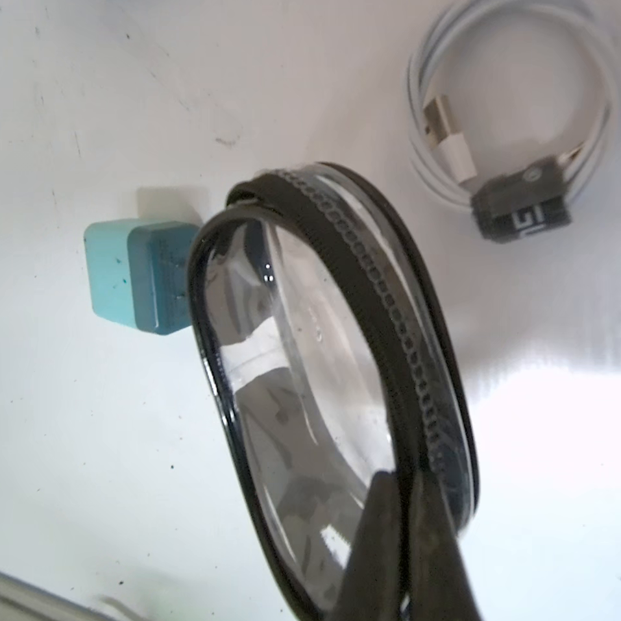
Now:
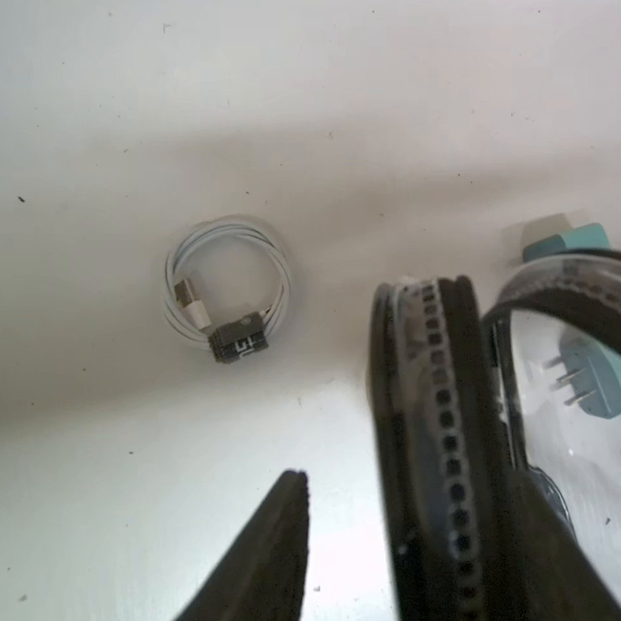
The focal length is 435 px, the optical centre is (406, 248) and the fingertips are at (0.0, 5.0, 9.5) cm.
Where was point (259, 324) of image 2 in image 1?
[555, 183]
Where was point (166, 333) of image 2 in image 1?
[415, 183]
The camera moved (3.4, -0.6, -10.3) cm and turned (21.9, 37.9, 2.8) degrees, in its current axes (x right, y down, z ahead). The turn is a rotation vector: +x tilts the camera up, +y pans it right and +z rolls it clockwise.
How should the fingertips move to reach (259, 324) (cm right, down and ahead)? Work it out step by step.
Match in image 1: (555, 183)
Lens distortion: small, but non-square pixels can throw off triangulation
Estimated depth ≈ 21.4 cm
Right of the camera ≈ -7.2 cm
Down from the camera ≈ 3.5 cm
Offset = (right, down, depth) - fingertips = (-7.2, 3.5, 21.4) - (0.0, 5.0, 9.5) = (-7.2, -1.5, 11.9) cm
If I closed now, would that point be between the fingertips? no
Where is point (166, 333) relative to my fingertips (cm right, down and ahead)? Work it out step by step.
Match in image 1: (415, 183)
Lens distortion: small
Corrected for the turn = (415, 183) rotated by (-21.9, -37.9, -2.8) degrees = (74, 372)
Disparity in x = 74 - 166 = -92 px
Pixels from centre = 74 - 406 = -332 px
Depth = (focal length * move right - pixels from centre * move ahead) / disparity = (435 * 3.4 - (-332) * (-10.3)) / (-92) = (1479 - 3419.6) / (-92) = -1940.6 / (-92) = 21.1 cm
Right of the camera ≈ -11.6 cm
Down from the camera ≈ 3.9 cm
Offset = (right, down, depth) - fingertips = (-11.6, 3.9, 21.1) - (0.0, 5.0, 9.5) = (-11.6, -1.1, 11.6) cm
If I closed now, would that point be between the fingertips? no
